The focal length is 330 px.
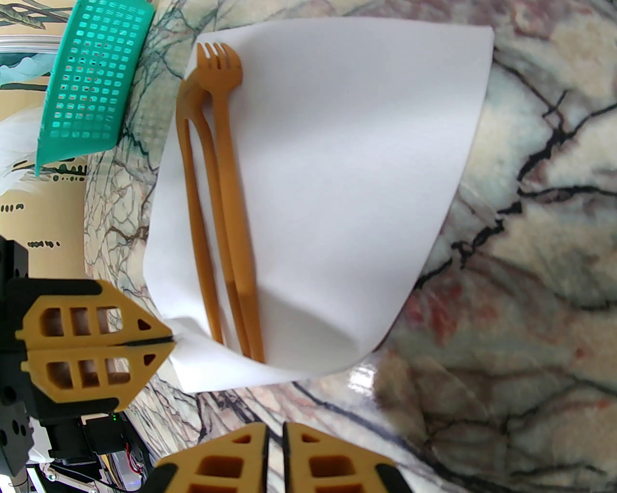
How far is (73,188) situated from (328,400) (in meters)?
0.707

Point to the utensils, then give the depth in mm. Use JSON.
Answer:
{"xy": [217, 202], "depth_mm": 154}

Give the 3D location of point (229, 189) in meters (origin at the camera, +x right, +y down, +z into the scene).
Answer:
(-0.022, -0.027, 0.145)

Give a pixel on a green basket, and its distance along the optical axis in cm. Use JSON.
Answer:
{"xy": [87, 82], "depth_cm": 26.6}

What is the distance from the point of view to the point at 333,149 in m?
0.108

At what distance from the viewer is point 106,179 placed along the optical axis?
0.388 m

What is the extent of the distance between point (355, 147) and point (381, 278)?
1.72 inches

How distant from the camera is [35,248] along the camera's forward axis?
0.548 metres

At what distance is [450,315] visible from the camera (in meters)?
0.079

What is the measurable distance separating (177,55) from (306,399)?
0.845 feet

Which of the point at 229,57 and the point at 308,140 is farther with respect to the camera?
the point at 229,57

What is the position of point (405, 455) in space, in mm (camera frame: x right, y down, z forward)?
(43, 70, 86)

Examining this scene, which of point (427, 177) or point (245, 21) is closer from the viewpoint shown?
point (427, 177)

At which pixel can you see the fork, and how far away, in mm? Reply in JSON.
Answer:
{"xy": [219, 63], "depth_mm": 143}

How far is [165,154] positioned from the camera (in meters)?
0.221

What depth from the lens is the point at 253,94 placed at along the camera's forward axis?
141mm

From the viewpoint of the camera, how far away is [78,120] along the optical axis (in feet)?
0.920

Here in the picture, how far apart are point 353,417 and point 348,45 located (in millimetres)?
137

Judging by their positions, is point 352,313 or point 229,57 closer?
point 352,313

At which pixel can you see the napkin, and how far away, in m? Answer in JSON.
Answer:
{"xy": [347, 169], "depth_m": 0.105}

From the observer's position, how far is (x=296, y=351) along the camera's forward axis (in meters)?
0.125
